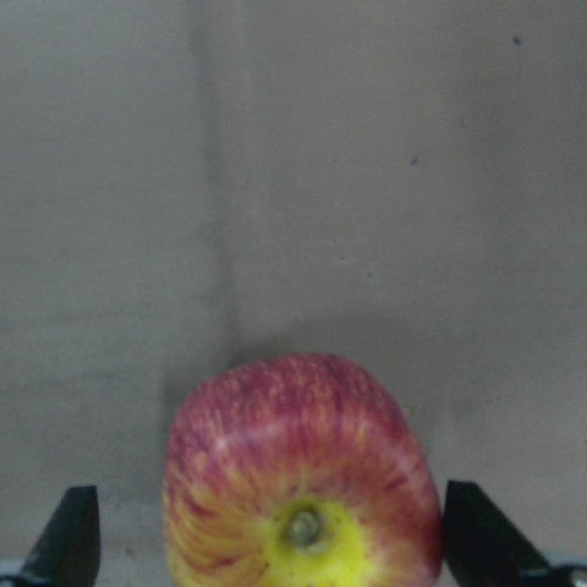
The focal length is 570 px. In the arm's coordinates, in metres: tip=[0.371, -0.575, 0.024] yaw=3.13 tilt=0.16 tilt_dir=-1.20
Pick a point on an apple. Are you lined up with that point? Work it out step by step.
Apple: pixel (299, 482)
Going straight down, the gripper lands at: (268, 499)
Offset right in the picture ≈ 0.007 m
Offset up in the picture ≈ 0.018 m
Picture right, in the arm's axes = (cos(yaw), sin(yaw)) = (cos(3.13), sin(3.13)) = (-1.000, 0.012)
Picture up, in the arm's axes = (-sin(yaw), cos(yaw)) = (-0.012, -1.000)
Move = offset right × picture right + offset up × picture up = 0.007 × (-1.000, 0.012) + 0.018 × (-0.012, -1.000) = (-0.007, -0.018) m
Target = tip + move = (0.371, -0.575) + (-0.007, -0.018) = (0.364, -0.593) m
Distance to move = √((-0.007)² + (-0.018)²) = 0.019 m
Lined up (within 0.02 m)? 0.019 < 0.02, so yes
